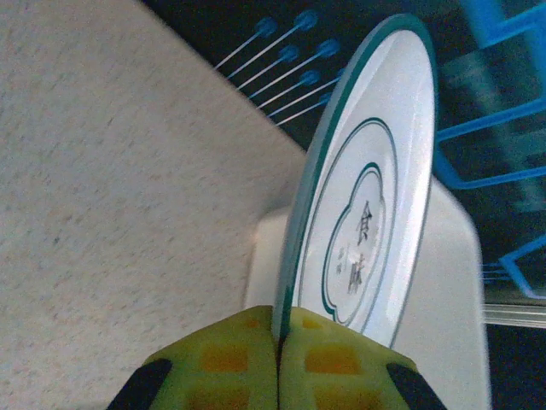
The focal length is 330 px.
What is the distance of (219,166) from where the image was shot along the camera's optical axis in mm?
372

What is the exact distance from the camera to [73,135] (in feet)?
0.89

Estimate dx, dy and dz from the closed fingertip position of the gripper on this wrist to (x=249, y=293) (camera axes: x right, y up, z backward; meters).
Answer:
(-0.027, -0.064, -0.274)

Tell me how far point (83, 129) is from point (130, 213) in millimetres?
80

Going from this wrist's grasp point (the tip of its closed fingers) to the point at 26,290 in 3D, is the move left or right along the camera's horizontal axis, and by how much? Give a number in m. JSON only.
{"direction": "left", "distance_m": 0.177}

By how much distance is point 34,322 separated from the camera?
9.24 inches

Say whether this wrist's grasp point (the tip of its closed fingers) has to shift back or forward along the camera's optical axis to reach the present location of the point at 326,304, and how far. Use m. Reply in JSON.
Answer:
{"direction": "forward", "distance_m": 0.046}

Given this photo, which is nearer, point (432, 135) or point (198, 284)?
point (432, 135)

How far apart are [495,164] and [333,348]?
455 mm

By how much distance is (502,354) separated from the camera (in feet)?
2.63

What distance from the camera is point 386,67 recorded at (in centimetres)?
12.4

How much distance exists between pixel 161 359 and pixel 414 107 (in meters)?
0.15

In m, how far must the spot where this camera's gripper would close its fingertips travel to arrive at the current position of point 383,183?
0.10

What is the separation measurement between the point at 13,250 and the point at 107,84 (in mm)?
159

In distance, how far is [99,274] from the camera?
0.882ft

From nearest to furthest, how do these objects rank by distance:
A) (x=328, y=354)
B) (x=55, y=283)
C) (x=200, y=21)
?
(x=328, y=354) → (x=55, y=283) → (x=200, y=21)

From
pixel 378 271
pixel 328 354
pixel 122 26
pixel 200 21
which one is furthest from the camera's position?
pixel 200 21

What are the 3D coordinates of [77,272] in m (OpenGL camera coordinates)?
(-0.153, -0.054, -0.258)

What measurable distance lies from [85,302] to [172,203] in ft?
0.37

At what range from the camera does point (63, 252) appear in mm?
254

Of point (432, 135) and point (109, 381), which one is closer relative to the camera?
point (432, 135)

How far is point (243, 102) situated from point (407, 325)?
35.0cm

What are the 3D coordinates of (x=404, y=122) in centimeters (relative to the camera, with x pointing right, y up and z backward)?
(6.4, 4.0, -16.1)

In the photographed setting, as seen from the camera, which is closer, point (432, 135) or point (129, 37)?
point (432, 135)

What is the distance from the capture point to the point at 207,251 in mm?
344

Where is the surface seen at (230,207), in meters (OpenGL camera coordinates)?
(-0.047, -0.004, -0.374)

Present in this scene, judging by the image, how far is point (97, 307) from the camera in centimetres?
26.4
